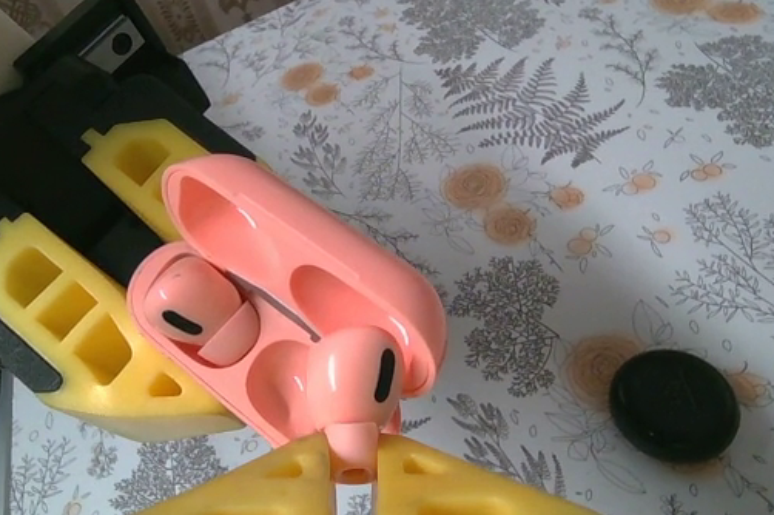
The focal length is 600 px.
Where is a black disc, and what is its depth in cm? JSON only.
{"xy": [674, 406], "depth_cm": 24.7}
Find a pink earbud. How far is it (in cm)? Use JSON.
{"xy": [195, 306], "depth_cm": 10.5}
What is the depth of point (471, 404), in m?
0.29
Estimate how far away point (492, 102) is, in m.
0.44
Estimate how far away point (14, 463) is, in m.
0.34
